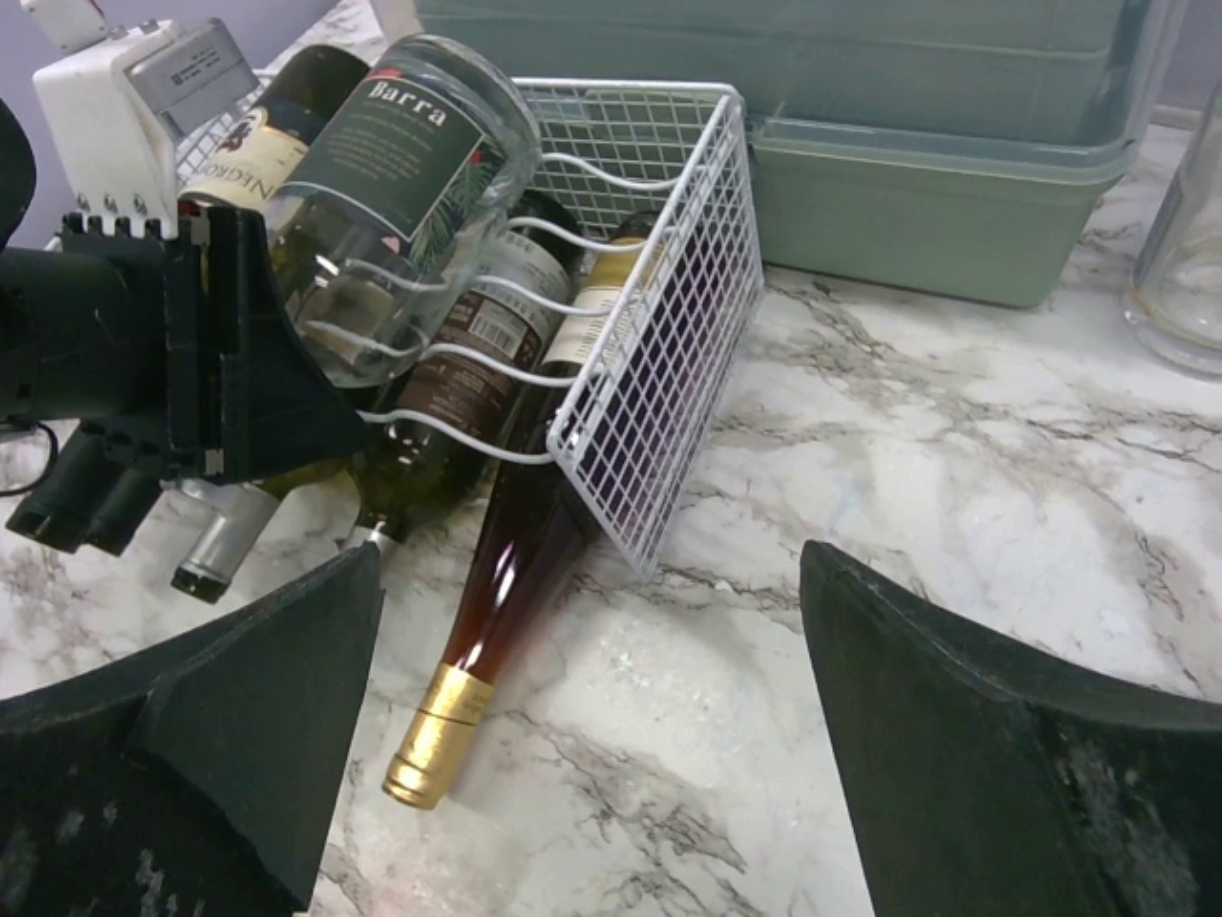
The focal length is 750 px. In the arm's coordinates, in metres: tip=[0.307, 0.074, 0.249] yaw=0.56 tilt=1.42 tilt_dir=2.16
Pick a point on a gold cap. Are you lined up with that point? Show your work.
Gold cap: at (422, 772)
Where the gripper would land if lowered straight down: (727, 765)
Error right in the image: about -0.134 m
Error up in the image: about -0.003 m
Image right, in the arm's axes = (cos(yaw), sin(yaw)) = (cos(0.56), sin(0.56)) = (0.847, 0.531)
Image up, in the arm's axes = (-sin(yaw), cos(yaw)) = (-0.531, 0.847)
Move = error right * image right + error up * image up = -0.134 * (0.847, 0.531) + (-0.003) * (-0.531, 0.847) = (-0.112, -0.074) m
Goal = tip + move = (0.307, 0.074) + (-0.112, -0.074) = (0.195, 0.000) m
Distance to move = sqrt((-0.112)^2 + (-0.074)^2) = 0.134 m
Lined up (within 0.02 m)? 0.134 >= 0.02, so no
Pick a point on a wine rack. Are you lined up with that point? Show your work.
Wine rack: at (631, 148)
Where the gripper would land if lowered straight down: (727, 765)
Error right in the image: about -0.011 m
Error up in the image: about 0.289 m
Image right, in the arm's axes = (cos(yaw), sin(yaw)) = (cos(0.56), sin(0.56)) = (0.847, 0.531)
Image up, in the arm's axes = (-sin(yaw), cos(yaw)) = (-0.531, 0.847)
Move = error right * image right + error up * image up = -0.011 * (0.847, 0.531) + 0.289 * (-0.531, 0.847) = (-0.163, 0.239) m
Goal = tip + move = (0.307, 0.074) + (-0.163, 0.239) = (0.144, 0.313) m
Distance to move = sqrt((-0.163)^2 + 0.239^2) = 0.289 m
Lined up (within 0.02 m)? 0.289 >= 0.02, so no
